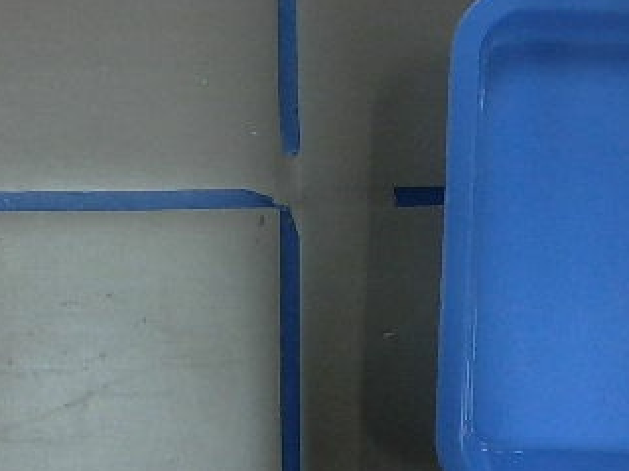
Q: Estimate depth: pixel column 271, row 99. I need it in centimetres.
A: 48.2 cm
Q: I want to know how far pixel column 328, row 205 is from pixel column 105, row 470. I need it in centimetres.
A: 18.6 cm
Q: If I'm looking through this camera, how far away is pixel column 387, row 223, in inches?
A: 19.4 in
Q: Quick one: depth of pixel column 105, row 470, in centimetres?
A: 49.2 cm
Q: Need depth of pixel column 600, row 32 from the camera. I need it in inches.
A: 19.0 in
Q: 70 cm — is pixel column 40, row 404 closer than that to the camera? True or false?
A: true
